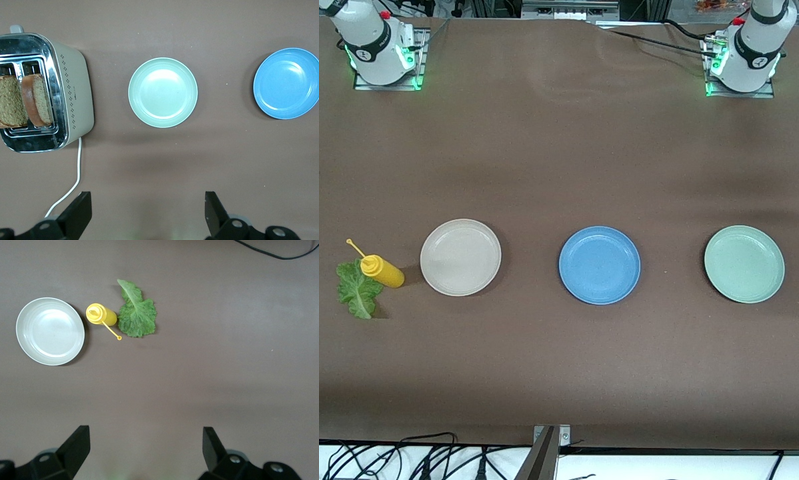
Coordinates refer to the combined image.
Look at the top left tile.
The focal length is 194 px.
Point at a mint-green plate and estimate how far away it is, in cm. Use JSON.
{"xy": [163, 92], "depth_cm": 57.1}
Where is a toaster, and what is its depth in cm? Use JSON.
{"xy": [49, 91], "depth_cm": 40.0}
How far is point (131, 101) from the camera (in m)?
0.56
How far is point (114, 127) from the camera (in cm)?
60.0
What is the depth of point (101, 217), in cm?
65.9
